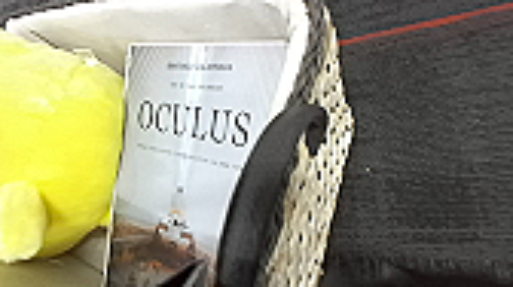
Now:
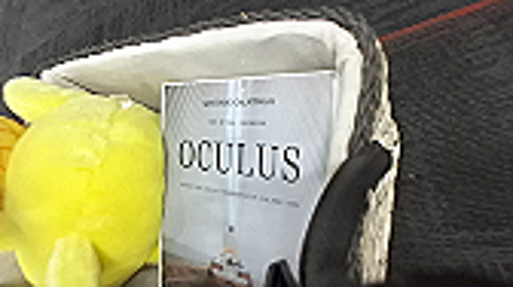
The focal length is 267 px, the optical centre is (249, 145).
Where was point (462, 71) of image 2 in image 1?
[428, 78]
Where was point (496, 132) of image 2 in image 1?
[448, 138]
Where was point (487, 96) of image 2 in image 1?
[446, 104]
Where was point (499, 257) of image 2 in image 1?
[433, 254]
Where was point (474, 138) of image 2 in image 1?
[429, 141]
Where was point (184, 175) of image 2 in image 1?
[141, 136]
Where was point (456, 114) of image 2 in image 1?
[416, 117]
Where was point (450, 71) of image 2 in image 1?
[417, 77]
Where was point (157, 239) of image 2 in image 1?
[109, 199]
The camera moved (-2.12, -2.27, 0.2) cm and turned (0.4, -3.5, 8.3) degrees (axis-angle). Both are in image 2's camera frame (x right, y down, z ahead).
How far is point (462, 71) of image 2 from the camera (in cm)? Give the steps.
In image 1: (428, 78)
Lens distortion: small
Corrected for the turn = (428, 78) rotated by (-0.4, 3.5, -8.3) degrees = (440, 50)
Disparity in x = 440 − 462 = -22 px
Pixels from centre = 440 − 249 = 191 px
Depth = (focal length × move right − pixels from centre × move ahead) ÷ disparity = (267 × (-2.12) − 191 × 0.2) ÷ (-22) = (-566.04 − 38.2) ÷ (-22) = -604.24 ÷ (-22) = 27.5 cm
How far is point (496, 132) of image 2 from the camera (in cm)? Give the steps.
In image 1: (448, 138)
Lens distortion: small
Corrected for the turn = (448, 138) rotated by (-0.4, 3.5, -8.3) degrees = (471, 108)
Disparity in x = 471 − 496 = -25 px
Pixels from centre = 471 − 249 = 222 px
Depth = (focal length × move right − pixels from centre × move ahead) ÷ disparity = (267 × (-2.12) − 222 × 0.2) ÷ (-25) = (-566.04 − 44.4) ÷ (-25) = -610.44 ÷ (-25) = 24.4 cm
